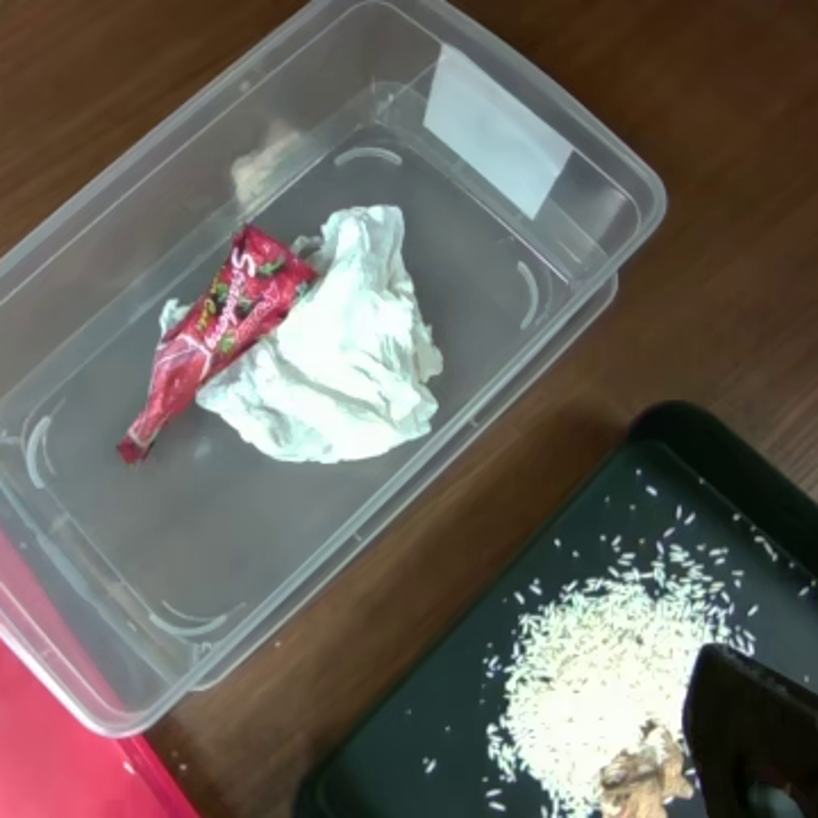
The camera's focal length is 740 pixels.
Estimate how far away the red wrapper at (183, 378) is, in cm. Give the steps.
True size ≈ 13.6 cm
Edges: (125, 457), (283, 246)
Apparent size = √((283 − 125)² + (457 − 246)²) = 264 px
Depth = focal length × true size / apparent size = 740 × 13.6 / 264 = 38.1 cm
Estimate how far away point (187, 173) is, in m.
0.361
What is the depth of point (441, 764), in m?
0.352
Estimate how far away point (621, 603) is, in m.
0.366
